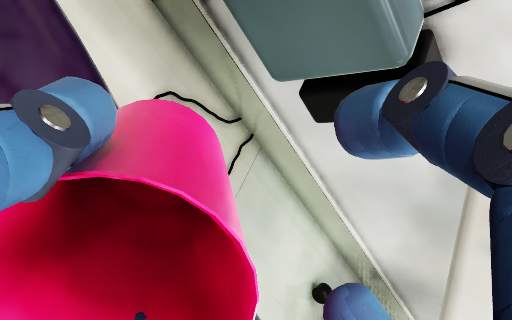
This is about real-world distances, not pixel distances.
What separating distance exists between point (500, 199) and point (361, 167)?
1114 mm

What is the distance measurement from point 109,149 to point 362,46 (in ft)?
2.04

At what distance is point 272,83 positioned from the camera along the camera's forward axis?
3.403 feet

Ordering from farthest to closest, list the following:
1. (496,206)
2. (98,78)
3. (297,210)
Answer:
(297,210), (98,78), (496,206)

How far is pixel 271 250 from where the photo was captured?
4.204 feet

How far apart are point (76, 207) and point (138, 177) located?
0.241 ft

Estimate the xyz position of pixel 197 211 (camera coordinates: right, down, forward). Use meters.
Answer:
(-0.022, 0.019, 0.180)

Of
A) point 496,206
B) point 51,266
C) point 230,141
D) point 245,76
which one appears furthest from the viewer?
point 230,141

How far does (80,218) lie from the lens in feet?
0.53

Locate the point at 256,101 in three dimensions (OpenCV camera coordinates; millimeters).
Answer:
(1, -134, 1092)

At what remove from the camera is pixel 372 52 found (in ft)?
2.26

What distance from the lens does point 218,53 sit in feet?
3.31

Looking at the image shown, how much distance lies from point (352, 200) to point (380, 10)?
2.428ft

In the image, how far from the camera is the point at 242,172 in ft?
3.89

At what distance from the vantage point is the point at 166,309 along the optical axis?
148 mm

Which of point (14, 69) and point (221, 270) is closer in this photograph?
point (221, 270)

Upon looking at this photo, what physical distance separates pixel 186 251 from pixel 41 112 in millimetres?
88

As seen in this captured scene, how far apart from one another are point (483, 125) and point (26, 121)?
0.08 meters

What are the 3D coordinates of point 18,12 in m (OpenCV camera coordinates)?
(-0.123, -0.077, 0.248)

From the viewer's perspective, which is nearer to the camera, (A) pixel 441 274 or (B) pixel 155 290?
(B) pixel 155 290

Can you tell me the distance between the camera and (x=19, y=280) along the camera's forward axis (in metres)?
0.13

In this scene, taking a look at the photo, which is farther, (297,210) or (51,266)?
(297,210)

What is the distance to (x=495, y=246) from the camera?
0.06 metres
